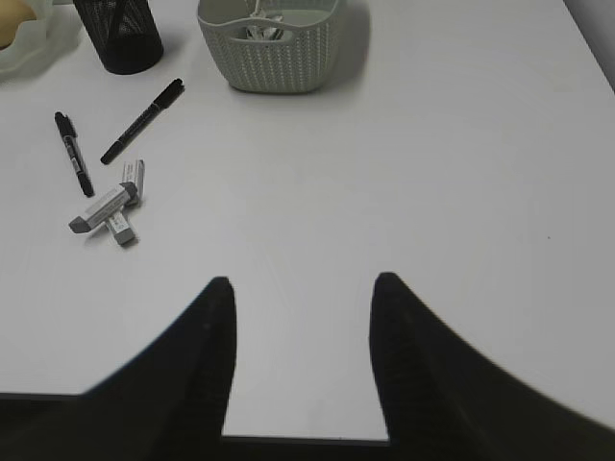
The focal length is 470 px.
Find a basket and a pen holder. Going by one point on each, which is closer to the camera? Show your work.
Basket: at (295, 62), depth ≈ 49.1 cm
Pen holder: at (120, 26), depth ≈ 54.4 cm
Compare the depths: 49.1 < 54.4
Closer to the camera: basket
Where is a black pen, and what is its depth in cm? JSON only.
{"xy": [174, 90], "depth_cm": 54.9}
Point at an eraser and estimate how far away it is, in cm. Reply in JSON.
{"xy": [125, 191], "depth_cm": 43.4}
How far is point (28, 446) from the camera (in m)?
0.057
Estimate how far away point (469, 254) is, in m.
0.392
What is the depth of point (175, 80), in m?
0.557
